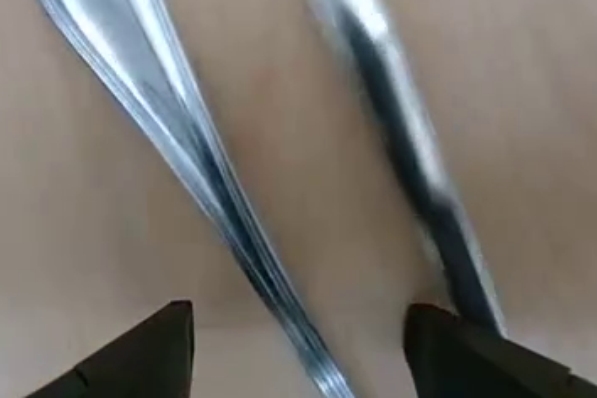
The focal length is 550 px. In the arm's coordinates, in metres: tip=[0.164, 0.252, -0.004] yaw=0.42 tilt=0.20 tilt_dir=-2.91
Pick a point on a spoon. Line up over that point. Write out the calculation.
Spoon: pixel (201, 188)
Going straight down, the gripper lands at: (306, 318)
Error right in the image ≈ -0.020 m
Error up in the image ≈ 0.026 m
Image right, in the arm's axes = (cos(yaw), sin(yaw)) = (cos(0.42), sin(0.42)) = (0.913, 0.408)
Image up, in the arm's axes = (-sin(yaw), cos(yaw)) = (-0.408, 0.913)
Move = error right × image right + error up × image up = -0.020 × (0.913, 0.408) + 0.026 × (-0.408, 0.913) = (-0.029, 0.016) m
Goal = tip + move = (0.164, 0.252) + (-0.029, 0.016) = (0.135, 0.268) m
Distance to move = √((-0.029)² + 0.016²) = 0.033 m
Lined up already (within 0.02 m)? 0.033 ≥ 0.02, so no
